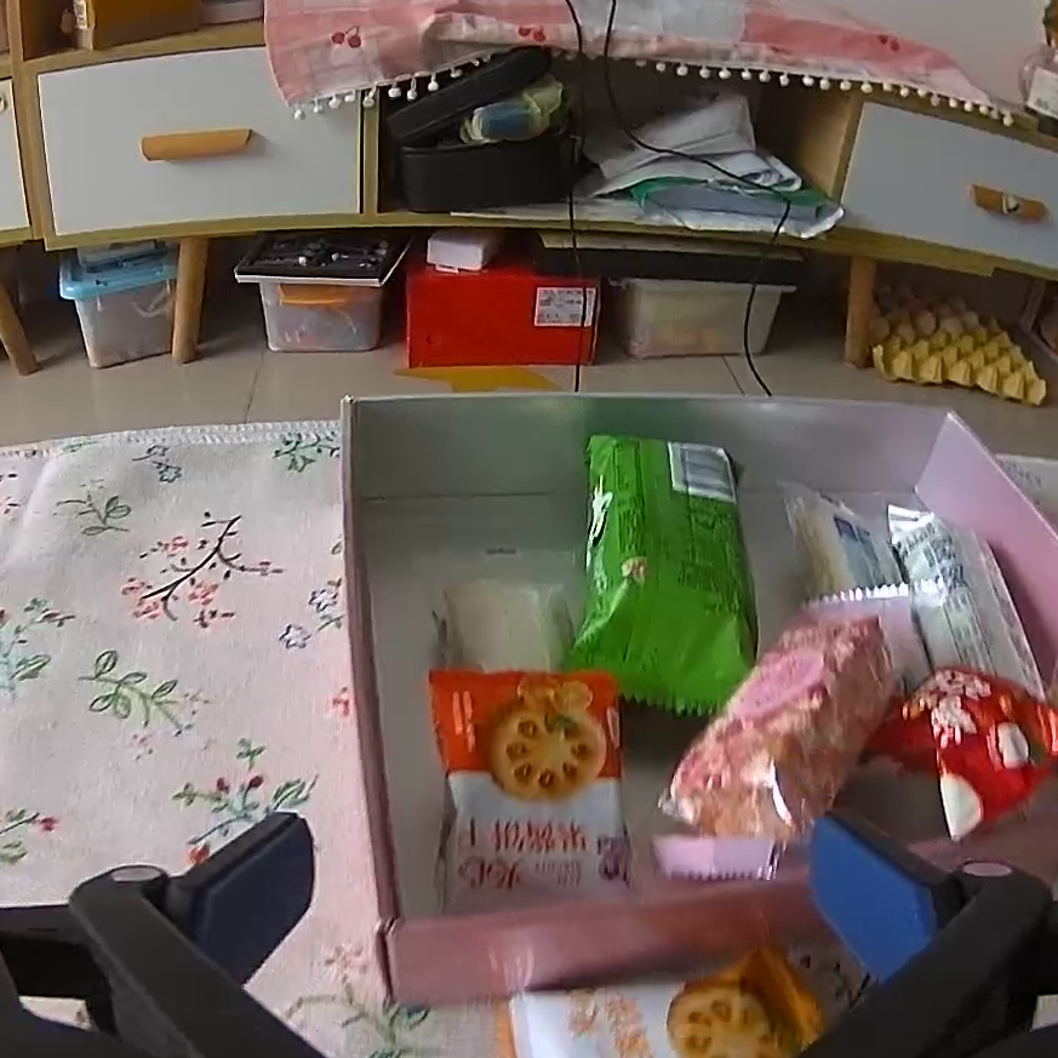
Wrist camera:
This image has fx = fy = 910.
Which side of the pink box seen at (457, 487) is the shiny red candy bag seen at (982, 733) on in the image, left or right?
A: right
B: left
A
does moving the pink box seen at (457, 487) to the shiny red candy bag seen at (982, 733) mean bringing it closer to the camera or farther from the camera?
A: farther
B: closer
B
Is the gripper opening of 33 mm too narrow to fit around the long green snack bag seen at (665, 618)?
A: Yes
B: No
A
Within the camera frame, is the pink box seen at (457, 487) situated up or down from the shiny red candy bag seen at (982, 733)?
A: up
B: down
A
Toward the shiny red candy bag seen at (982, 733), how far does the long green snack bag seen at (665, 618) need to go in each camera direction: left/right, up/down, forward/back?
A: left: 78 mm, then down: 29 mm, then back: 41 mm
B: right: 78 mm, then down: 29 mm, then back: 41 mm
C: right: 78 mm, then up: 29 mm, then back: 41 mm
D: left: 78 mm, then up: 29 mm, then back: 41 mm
B
